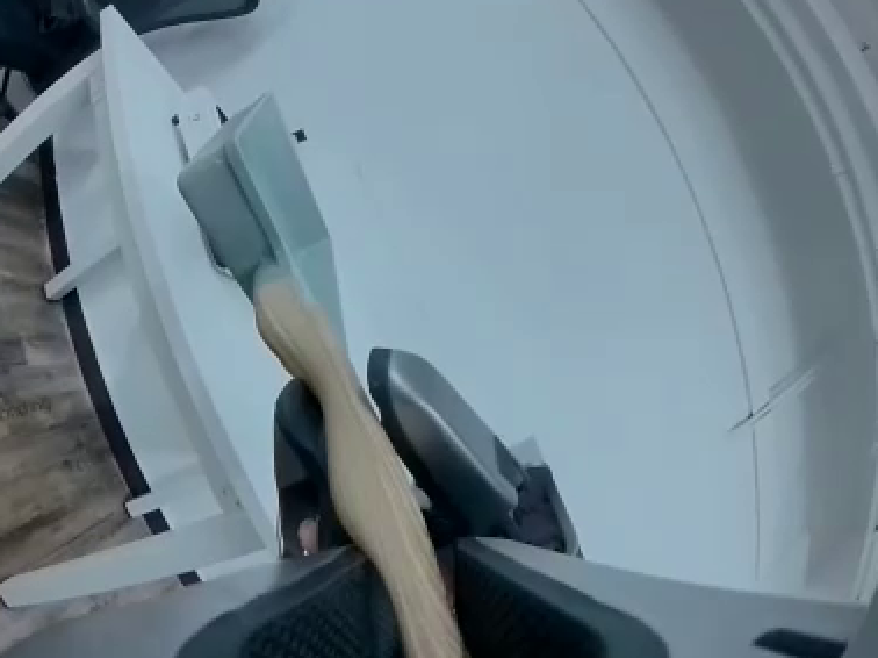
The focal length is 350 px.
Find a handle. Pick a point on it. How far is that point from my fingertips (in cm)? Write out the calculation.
Where the fingertips would meet: at (427, 535), depth ≈ 11.0 cm
Handle: at (379, 510), depth ≈ 10.0 cm
Ahead = object depth − fingertip depth = 10.0 − 11.0 = -1.0 cm
Right of the fingertips ≈ -1.5 cm
Down from the fingertips ≈ -1.3 cm
Straight-line distance = √(ahead² + right² + down²) = √((-1.0)² + (-1.5)² + (-1.3)²) = 2.2 cm
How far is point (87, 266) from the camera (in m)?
0.87
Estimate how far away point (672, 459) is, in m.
1.06
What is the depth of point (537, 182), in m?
0.98
